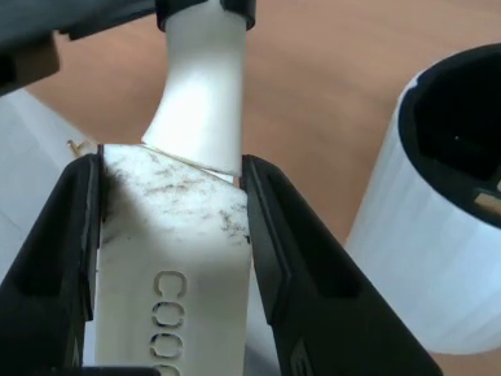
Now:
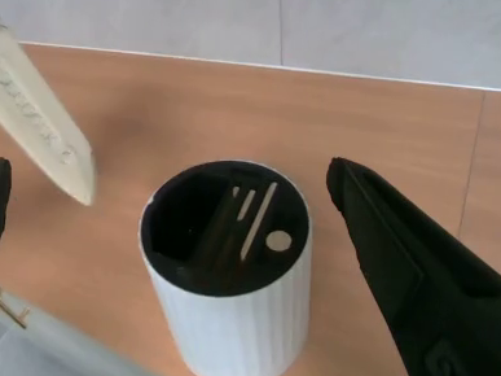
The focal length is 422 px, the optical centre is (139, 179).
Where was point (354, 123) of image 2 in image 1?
out of view
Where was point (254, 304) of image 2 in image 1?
out of view
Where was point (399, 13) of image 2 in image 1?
out of view
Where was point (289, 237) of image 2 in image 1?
out of view
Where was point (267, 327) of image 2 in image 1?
out of view
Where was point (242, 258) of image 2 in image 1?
out of view
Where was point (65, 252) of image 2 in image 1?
hidden
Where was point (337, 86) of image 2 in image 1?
out of view
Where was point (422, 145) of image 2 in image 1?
out of view
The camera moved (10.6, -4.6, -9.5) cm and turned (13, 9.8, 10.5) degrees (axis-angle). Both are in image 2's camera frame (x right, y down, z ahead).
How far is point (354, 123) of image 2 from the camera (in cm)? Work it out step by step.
Match in image 1: out of view, so can't triangulate
Depth by eye ≈ 67.7 cm
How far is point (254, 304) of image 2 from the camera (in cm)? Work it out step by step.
Match in image 1: out of view, so can't triangulate
Depth by eye ≈ 32.6 cm
